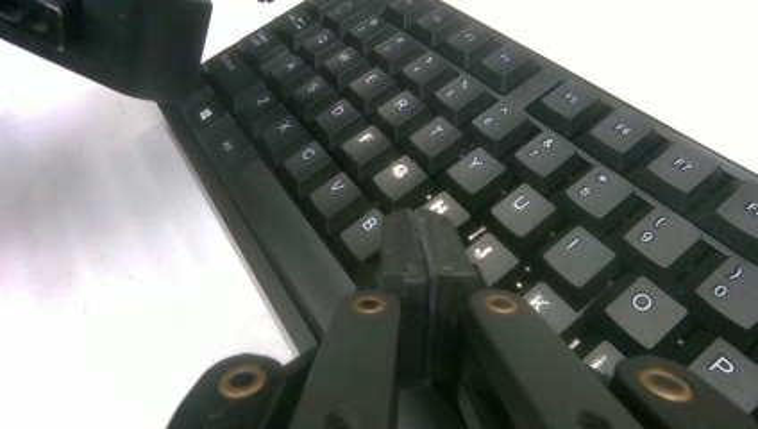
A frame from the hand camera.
- Teleop here, how wide is the key at column 474, row 179 so I can set the jaws, in millimetres? Digits only.
= 17
- How far away does the space bar at column 317, row 281 sit from the point where this was shot, in millimetres? Digits only.
= 113
- Please report the distance between the lens and the key at column 474, row 179. I need it in millimetres. Digits only.
= 118
